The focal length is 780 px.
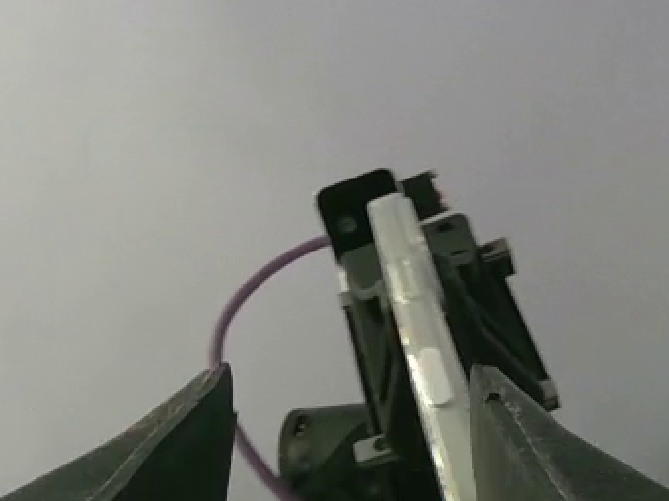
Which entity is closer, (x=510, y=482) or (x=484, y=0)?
(x=510, y=482)

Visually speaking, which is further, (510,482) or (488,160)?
(488,160)

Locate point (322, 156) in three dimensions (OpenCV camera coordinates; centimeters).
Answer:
(-1.0, -8.8, 74.1)

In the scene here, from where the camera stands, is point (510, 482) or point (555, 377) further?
point (555, 377)

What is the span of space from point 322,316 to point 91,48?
0.334 m

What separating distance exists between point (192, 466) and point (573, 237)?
0.664m

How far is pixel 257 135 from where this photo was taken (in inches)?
29.26

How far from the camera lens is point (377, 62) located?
732 mm

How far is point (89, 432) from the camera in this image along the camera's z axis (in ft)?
2.534

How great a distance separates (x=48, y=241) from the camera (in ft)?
2.504

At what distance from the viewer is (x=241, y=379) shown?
2.484 feet

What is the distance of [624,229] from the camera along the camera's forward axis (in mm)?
726

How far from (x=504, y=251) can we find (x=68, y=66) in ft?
1.811

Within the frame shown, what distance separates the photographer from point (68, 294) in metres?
0.765

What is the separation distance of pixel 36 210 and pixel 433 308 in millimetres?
648

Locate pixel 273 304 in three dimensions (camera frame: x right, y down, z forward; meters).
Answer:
(-0.058, 0.053, 0.751)

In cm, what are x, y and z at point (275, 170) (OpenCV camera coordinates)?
(-5.5, -7.5, 74.4)

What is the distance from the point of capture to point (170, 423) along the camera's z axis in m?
0.114

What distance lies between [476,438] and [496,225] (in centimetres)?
61.6

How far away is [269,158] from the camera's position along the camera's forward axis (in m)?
0.744

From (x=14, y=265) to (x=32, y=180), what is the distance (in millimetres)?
84
